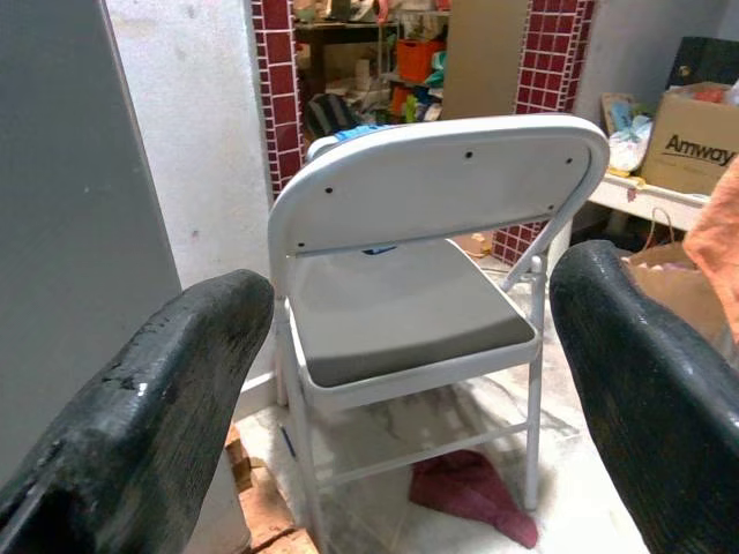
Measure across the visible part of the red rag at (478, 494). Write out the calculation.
Real size ≈ 11.9 cm
Edges: (469, 518), (490, 464)
Apparent size = sqrt((490 - 469)^2 + (518 - 464)^2) = 58 px
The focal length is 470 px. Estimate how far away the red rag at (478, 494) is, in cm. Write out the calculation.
Depth = focal length * real size / apparent size = 470 * 11.9 / 58 = 96.4 cm
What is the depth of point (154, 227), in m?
0.388
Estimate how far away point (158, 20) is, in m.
0.697
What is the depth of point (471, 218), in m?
0.611
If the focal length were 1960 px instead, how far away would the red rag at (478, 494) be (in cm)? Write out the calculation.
Depth = focal length * real size / apparent size = 1960 * 11.9 / 58 = 402.1 cm
